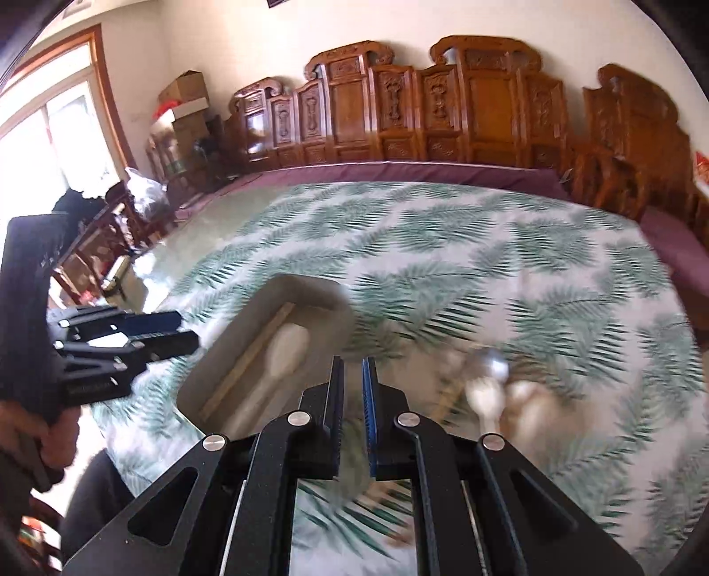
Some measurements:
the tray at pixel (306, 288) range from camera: 0.331 meters.
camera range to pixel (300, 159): 1.431 meters.
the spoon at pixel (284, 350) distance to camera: 0.281 meters.
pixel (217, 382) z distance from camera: 0.272 meters.
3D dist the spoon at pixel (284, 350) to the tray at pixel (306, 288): 0.086 meters.
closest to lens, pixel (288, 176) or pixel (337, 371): Pixel (337, 371).
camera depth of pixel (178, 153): 1.408 meters.
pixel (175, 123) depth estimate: 1.286 meters.
